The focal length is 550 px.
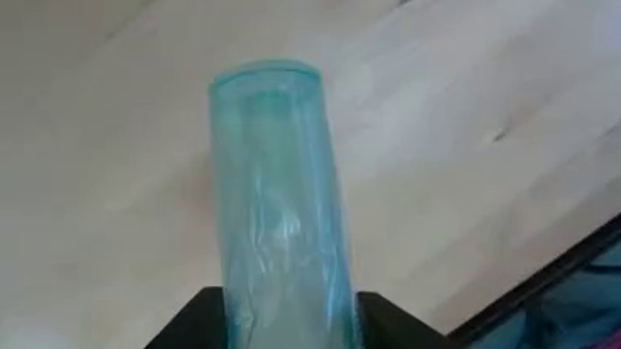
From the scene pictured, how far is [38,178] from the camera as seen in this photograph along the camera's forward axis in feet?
0.496

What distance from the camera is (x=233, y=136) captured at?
9.7 cm

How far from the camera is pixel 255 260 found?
89 mm

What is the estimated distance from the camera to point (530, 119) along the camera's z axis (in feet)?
0.805

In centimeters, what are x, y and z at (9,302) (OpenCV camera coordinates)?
(-10.2, 4.3, 17.2)

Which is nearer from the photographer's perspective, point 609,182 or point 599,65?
point 599,65

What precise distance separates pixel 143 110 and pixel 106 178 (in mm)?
25

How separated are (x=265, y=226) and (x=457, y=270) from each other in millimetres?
230

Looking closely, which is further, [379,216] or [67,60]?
[379,216]

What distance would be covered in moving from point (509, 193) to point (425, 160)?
0.069m

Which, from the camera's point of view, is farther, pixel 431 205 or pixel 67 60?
pixel 431 205

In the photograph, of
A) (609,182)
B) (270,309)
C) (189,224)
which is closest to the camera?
(270,309)

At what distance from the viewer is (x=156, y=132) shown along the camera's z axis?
0.161 meters

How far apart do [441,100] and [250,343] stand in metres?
0.152

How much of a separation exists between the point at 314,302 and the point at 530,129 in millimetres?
193

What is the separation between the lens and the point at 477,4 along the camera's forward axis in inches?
7.53

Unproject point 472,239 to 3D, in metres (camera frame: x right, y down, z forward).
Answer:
(0.081, 0.034, 0.287)

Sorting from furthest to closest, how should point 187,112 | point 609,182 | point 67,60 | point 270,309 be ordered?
point 609,182, point 187,112, point 67,60, point 270,309

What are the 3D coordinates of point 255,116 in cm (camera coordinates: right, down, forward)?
(-1.0, -1.0, 9.6)

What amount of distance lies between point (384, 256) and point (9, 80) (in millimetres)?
179

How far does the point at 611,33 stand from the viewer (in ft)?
0.768

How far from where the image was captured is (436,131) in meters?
0.221

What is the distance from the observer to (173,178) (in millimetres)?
174
